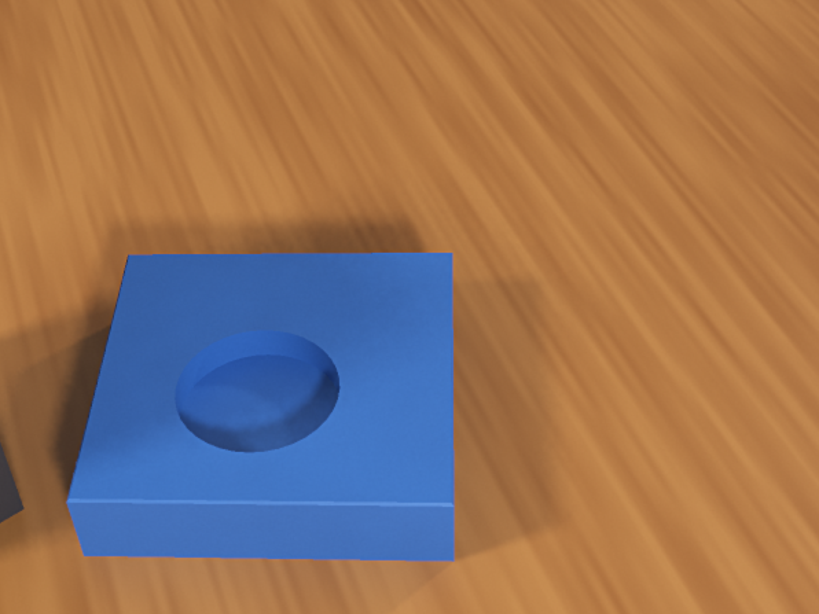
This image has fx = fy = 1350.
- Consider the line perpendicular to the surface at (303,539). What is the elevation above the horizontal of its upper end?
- approximately 0 degrees
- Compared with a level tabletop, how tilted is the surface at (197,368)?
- approximately 90 degrees
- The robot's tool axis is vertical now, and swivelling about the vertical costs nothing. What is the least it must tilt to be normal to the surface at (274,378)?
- approximately 0 degrees
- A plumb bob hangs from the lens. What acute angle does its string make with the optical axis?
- approximately 46 degrees
